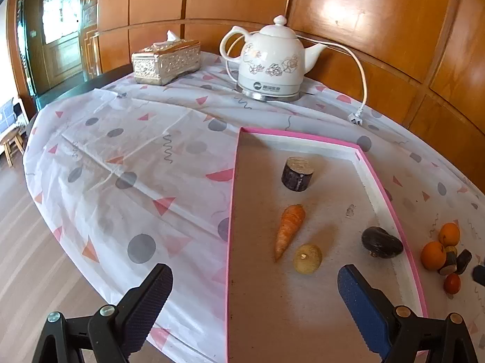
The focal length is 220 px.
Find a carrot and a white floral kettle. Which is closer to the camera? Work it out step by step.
Carrot: pixel (292, 220), depth ≈ 20.6 cm
White floral kettle: pixel (274, 61), depth ≈ 36.2 cm
Comparison: 20.6 < 36.2
Closer to the camera: carrot
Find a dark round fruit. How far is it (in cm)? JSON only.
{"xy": [383, 245], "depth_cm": 18.7}
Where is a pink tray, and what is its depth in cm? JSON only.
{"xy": [294, 338], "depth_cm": 15.1}
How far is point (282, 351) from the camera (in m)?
0.143
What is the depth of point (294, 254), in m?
0.187
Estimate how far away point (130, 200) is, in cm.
21.8
